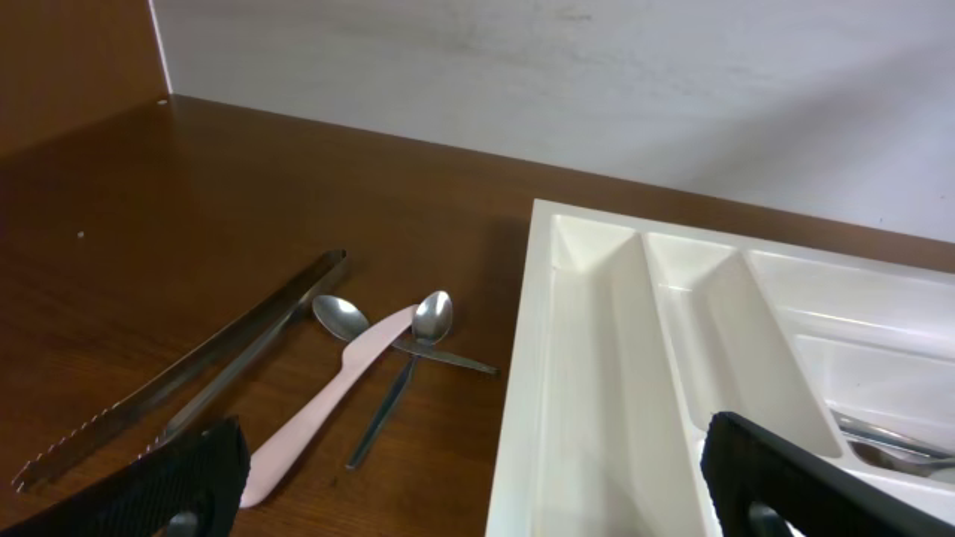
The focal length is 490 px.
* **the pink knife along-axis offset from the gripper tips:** 0.111 meters
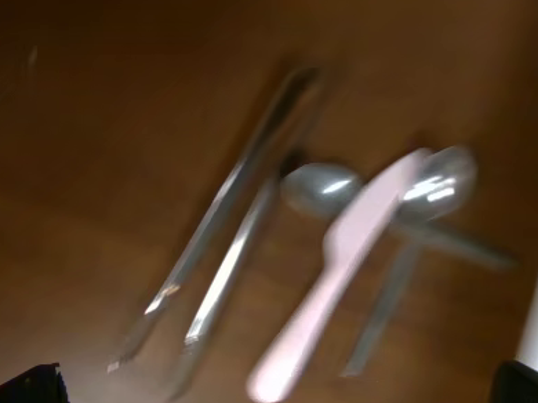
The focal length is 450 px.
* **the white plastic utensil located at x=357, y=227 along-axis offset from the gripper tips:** 0.167 meters
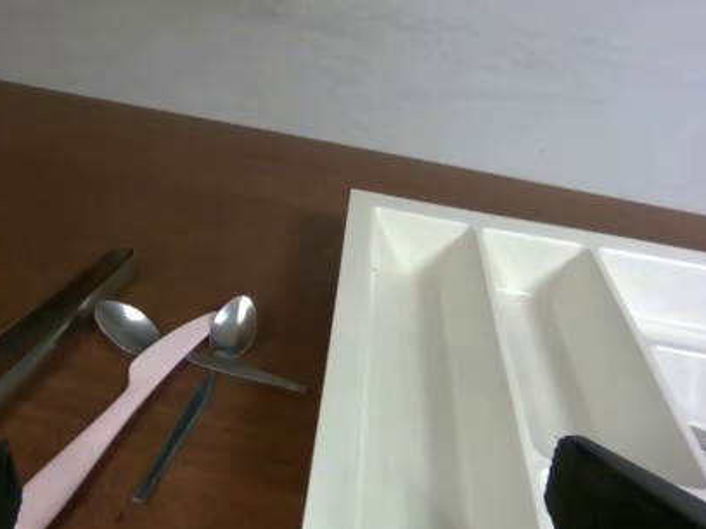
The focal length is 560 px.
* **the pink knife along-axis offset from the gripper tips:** 0.111 meters
